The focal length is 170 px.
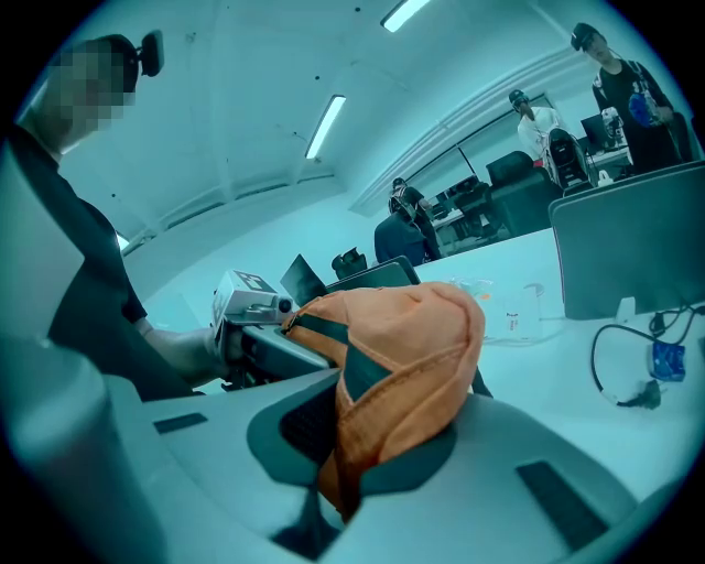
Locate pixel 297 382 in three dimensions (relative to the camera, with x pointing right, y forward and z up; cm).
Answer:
(-3.0, 7.8, -5.2)

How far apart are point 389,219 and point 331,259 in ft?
6.69

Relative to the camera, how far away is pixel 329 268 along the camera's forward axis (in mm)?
3137

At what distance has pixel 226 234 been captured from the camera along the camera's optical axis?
2.45 m

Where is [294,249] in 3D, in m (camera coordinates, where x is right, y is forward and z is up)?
(-1.118, 2.918, 0.644)

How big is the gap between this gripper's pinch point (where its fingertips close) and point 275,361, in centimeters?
6.5

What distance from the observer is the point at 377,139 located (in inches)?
101.17

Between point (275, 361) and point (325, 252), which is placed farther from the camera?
point (325, 252)

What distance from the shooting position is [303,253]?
297.1 cm

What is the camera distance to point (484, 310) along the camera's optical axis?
1.357 feet

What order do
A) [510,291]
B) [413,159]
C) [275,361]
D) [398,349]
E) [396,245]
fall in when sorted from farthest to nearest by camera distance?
1. [413,159]
2. [396,245]
3. [510,291]
4. [275,361]
5. [398,349]

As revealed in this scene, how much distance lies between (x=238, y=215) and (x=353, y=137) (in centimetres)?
275.4

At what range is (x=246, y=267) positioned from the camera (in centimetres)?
251.1

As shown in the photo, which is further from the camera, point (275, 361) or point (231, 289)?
point (231, 289)

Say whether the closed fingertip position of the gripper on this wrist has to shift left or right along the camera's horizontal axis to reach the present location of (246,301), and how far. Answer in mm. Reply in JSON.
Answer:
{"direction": "left", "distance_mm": 117}

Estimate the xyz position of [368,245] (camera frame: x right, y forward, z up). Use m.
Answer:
(0.285, 3.640, 0.879)

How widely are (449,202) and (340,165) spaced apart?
258.4 centimetres

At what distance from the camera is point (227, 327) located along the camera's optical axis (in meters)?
0.15

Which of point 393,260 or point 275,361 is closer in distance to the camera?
point 275,361

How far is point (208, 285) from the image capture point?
219.1cm

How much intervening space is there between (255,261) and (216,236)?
882 millimetres

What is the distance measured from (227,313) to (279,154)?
11.451ft

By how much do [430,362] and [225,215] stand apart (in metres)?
3.68

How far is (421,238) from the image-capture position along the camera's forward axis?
109.3 centimetres

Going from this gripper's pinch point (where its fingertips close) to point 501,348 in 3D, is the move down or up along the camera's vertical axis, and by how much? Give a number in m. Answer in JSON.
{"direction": "down", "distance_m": 0.090}

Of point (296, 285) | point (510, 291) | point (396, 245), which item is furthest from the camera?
point (396, 245)

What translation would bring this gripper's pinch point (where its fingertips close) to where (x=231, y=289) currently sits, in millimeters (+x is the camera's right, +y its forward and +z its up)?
(-126, 49, 48)
